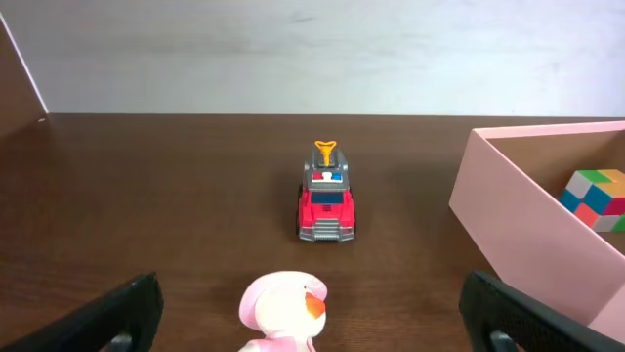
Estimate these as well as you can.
Turn the image a quarter turn anticlockwise: which of the pink duck toy or the small multicoloured cube at (593, 196) is then nearer the left-hand edge?
Answer: the small multicoloured cube
To make 'the pink duck toy is ___ the camera than the small multicoloured cube at (593, 196)' false, which would you put in the blank, farther from or closer to?
Answer: farther from
If a level laser beam moves downward across the image from its top, which of the pink duck toy or the toy truck does it cross first?
Answer: the toy truck
Poking the small multicoloured cube at (593, 196) so it drifts toward the pink duck toy: left or right side, as the camera sees it?
Answer: right
Which of the pink duck toy or the small multicoloured cube at (593, 196) does not have the other one to its left, from the camera's view?
Answer: the pink duck toy
If the camera may only move in a straight line, which of the pink duck toy or the small multicoloured cube at (593, 196) is the longer trip to bump?
Answer: the small multicoloured cube
